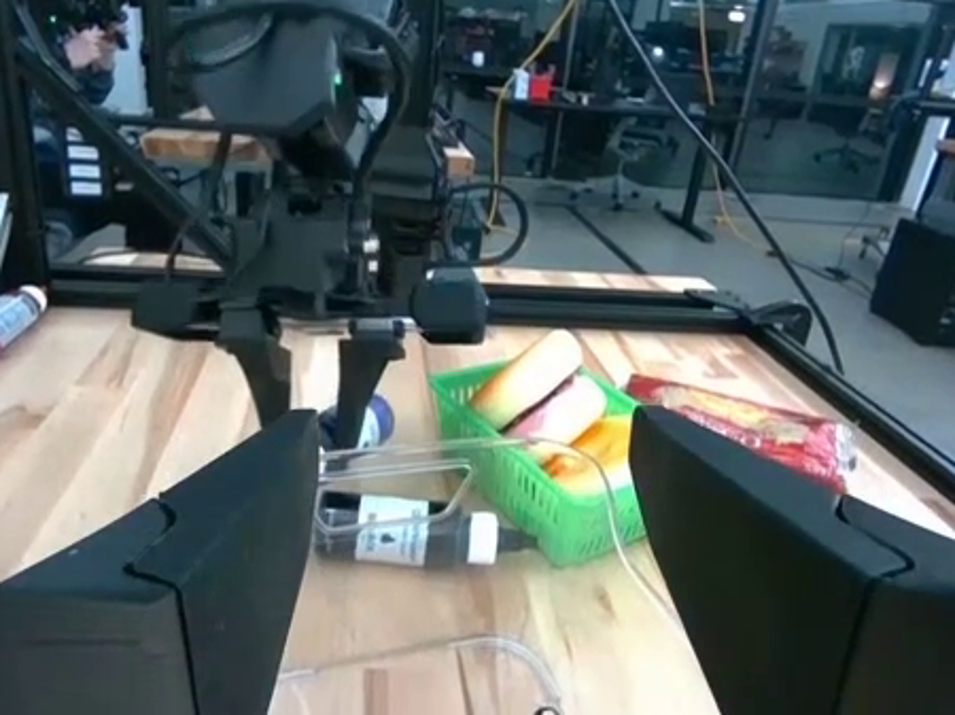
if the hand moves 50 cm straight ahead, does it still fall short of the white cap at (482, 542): no
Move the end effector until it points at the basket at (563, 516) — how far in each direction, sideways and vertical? 6 cm to the right and 17 cm down, then it's aligned.
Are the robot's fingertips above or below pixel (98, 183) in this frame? In the frame, the robot's fingertips are below pixel (98, 183).
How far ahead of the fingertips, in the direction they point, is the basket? The basket: 22 cm.
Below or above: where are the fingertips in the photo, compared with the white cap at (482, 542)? The fingertips appear above the white cap at (482, 542) in the photo.
